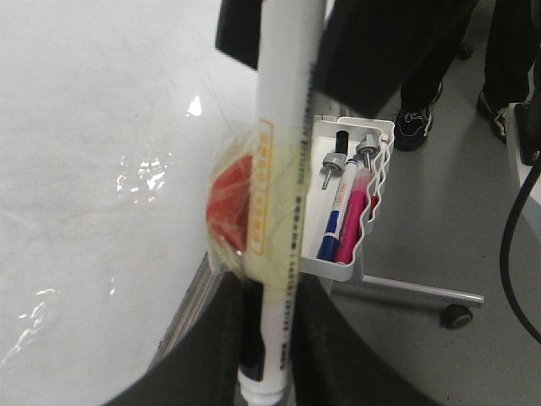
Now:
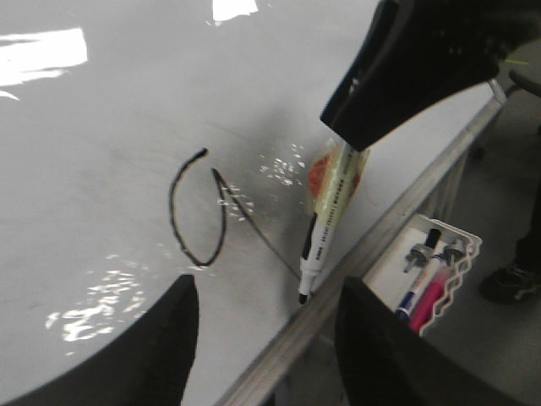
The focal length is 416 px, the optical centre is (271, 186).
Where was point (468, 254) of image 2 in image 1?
[384, 143]
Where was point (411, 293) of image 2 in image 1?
[335, 213]
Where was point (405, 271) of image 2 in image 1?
[323, 188]
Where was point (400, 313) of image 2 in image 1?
[328, 240]
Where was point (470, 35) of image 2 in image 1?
moved
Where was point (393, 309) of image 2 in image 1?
[321, 238]
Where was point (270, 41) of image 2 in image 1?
out of view
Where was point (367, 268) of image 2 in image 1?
hidden
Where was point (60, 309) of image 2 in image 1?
out of view
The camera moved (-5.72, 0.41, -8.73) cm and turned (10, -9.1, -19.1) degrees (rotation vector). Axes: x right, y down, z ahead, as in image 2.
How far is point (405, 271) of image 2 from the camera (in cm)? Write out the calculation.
Match in image 1: (323, 188)
Lens distortion: small
Without the rotation = (323, 188) rotated by (-10, 9.1, 19.1) degrees = (377, 291)
Shift in x = 377 − 405 = -28 px
Pixels from centre = 377 − 271 = 106 px
Depth = (focal length × move right − pixels from centre × move ahead) / shift = (416 × (-5.72) − 106 × (-8.73)) / (-28) = (-2379.52 − (-925.38)) / (-28) = -1454.14 / (-28) = 51.9 cm
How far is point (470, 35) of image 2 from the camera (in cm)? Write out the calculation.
Match in image 1: it moved, so can't triangulate
Depth by eye ≈ 17.5 cm
